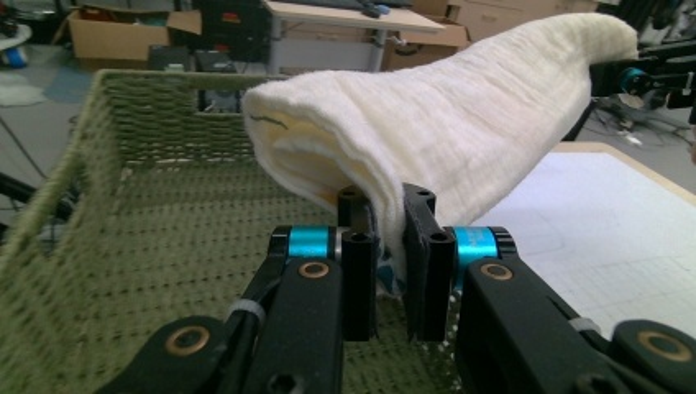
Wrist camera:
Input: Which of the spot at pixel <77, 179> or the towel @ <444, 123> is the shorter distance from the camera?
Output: The towel @ <444, 123>
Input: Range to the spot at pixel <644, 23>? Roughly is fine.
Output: 3199 millimeters
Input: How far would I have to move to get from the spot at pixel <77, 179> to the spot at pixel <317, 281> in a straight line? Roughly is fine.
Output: 277 millimeters
